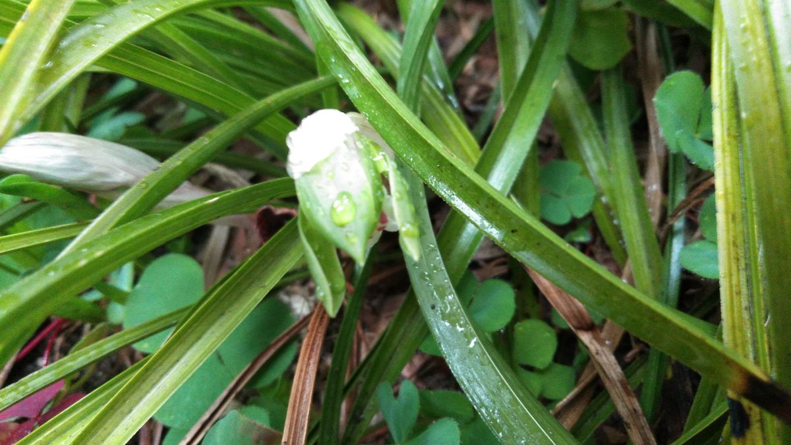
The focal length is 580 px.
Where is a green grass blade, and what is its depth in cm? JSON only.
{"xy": [668, 264], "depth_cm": 10.9}
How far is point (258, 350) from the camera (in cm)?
11.6
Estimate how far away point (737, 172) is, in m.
0.085
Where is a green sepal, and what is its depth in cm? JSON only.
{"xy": [323, 266], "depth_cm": 7.4}
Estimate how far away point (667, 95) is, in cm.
10.5
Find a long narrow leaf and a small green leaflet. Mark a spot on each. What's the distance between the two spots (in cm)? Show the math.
Long narrow leaf: at (189, 161), depth ≈ 9.2 cm
Small green leaflet: at (685, 117), depth ≈ 10.4 cm
Gap across the image ≈ 8.6 cm
Depth gap = 10.4 - 9.2 = 1.2 cm
Distance = sqrt(gap across the image^2 + depth gap^2) = sqrt(8.6^2 + 1.2^2) = 8.7 cm
